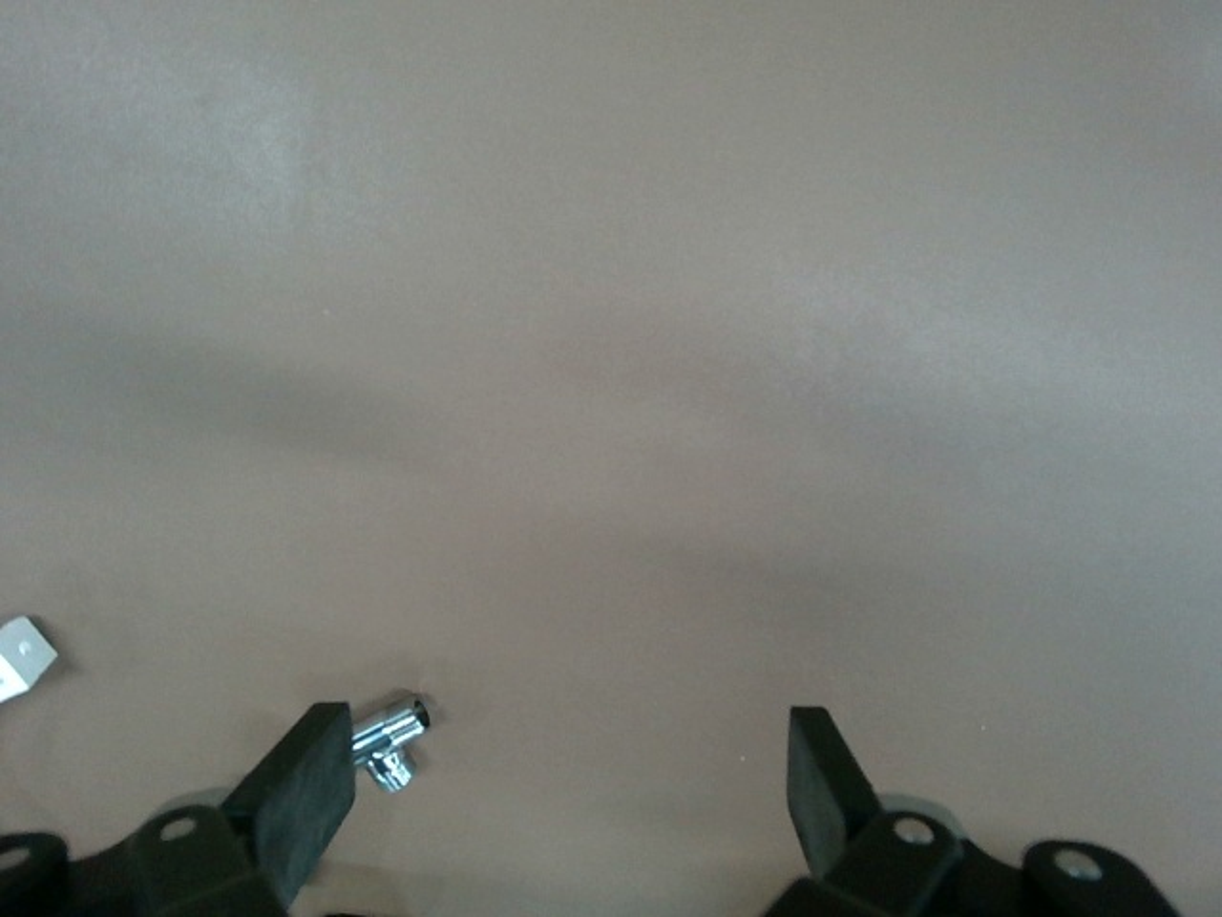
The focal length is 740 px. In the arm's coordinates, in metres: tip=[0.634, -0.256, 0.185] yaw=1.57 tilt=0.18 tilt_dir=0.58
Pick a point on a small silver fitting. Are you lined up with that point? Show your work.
Small silver fitting: at (379, 736)
Where the gripper would land: (554, 505)
Error right in the picture ≈ -0.090 m
Error up in the picture ≈ -0.110 m
Picture right, in the arm's axes = (cos(yaw), sin(yaw)) = (cos(1.57), sin(1.57)) = (0.001, 1.000)
Picture up, in the arm's axes = (-sin(yaw), cos(yaw)) = (-1.000, 0.001)
Move = error right · picture right + error up · picture up = -0.090 · (0.001, 1.000) + (-0.110) · (-1.000, 0.001) = (0.110, -0.090) m
Target = tip + move = (0.634, -0.256) + (0.110, -0.090) = (0.744, -0.346) m
Length of the move = √(0.110² + (-0.090)²) = 0.142 m
Lined up (within 0.02 m)? 0.142 ≥ 0.02, so no
